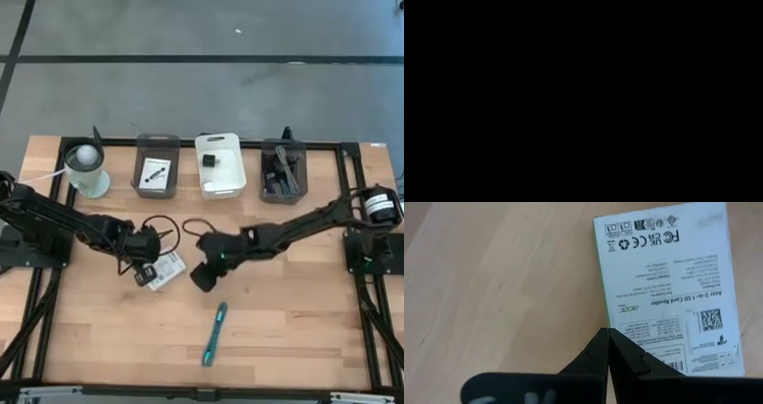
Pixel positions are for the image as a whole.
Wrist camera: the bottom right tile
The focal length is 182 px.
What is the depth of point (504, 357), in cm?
12.3
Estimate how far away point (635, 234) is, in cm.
10.5
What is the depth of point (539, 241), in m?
0.123
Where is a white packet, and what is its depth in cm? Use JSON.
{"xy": [667, 286], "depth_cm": 10.8}
